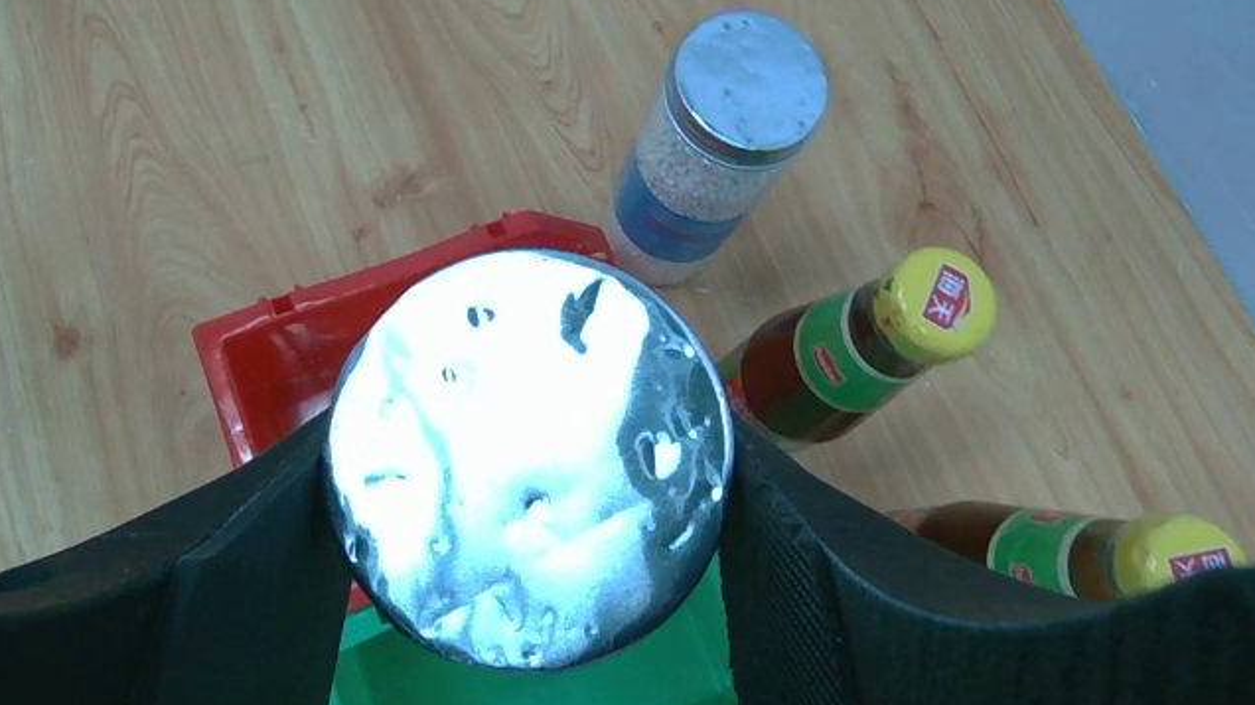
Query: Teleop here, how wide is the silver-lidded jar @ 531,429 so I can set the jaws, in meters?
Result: My estimate is 0.053 m.
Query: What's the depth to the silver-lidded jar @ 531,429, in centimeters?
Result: Around 11.3 cm.
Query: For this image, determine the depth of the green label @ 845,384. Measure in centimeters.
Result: It's about 27.8 cm away.
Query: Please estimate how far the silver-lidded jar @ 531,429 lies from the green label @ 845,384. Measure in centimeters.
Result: My estimate is 19.1 cm.
